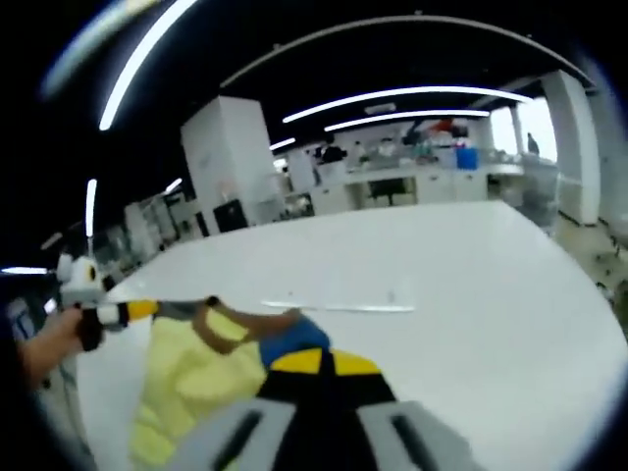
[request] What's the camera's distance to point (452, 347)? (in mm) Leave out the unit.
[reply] 194
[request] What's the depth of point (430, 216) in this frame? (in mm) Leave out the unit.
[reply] 597
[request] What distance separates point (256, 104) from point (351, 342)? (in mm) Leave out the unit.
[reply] 3908
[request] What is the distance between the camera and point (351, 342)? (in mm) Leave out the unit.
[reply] 257
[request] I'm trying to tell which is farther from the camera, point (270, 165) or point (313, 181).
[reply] point (270, 165)
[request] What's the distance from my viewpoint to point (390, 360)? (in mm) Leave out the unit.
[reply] 212
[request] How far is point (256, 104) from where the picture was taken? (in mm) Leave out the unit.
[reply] 2783
